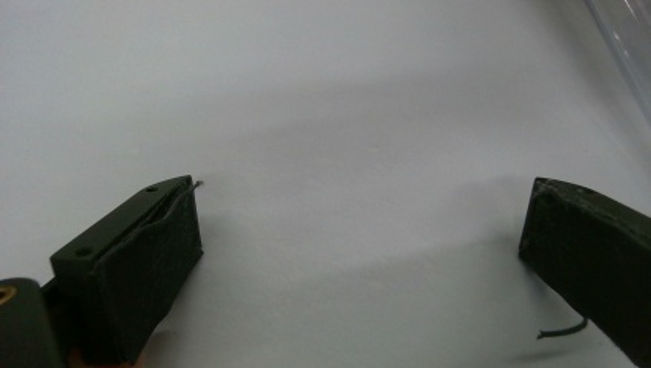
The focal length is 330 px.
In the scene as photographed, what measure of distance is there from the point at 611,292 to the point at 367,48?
0.106m

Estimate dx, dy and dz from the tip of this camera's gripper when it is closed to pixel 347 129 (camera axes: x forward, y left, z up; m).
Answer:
(0.001, 0.002, 0.020)

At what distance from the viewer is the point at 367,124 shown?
11.3cm

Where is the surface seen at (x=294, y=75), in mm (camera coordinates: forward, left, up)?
(124, 12, 40)

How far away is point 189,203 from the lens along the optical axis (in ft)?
0.263

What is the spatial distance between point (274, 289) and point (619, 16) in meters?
0.173

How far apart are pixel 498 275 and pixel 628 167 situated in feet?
0.217

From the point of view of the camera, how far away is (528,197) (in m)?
0.101

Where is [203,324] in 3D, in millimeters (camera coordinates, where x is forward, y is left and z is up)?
(79, 29, -33)

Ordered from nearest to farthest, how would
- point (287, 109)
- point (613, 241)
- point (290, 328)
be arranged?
point (613, 241), point (290, 328), point (287, 109)

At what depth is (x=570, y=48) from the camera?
13.0 cm

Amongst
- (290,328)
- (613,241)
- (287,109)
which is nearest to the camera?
(613,241)

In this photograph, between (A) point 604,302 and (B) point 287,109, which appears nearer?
(A) point 604,302

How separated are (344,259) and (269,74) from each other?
0.074 metres

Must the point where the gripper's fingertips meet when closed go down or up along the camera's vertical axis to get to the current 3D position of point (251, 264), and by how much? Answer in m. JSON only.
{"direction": "down", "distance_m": 0.021}

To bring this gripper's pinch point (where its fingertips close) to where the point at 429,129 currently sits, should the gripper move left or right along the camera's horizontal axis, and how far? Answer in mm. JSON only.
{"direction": "right", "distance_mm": 25}

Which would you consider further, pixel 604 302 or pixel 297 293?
pixel 297 293

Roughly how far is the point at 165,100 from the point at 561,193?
4.85 inches

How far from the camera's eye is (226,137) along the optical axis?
0.113m

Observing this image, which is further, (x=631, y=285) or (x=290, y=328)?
(x=290, y=328)

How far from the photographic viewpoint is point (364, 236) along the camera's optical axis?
9.6 cm

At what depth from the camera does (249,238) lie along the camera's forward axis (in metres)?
0.097

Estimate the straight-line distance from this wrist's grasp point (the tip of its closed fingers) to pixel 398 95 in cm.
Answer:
3.9

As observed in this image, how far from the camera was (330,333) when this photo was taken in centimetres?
8.4

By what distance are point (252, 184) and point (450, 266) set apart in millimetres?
64

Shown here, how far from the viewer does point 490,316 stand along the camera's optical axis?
79mm

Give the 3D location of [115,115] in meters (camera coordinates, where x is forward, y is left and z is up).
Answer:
(0.116, 0.074, 0.024)
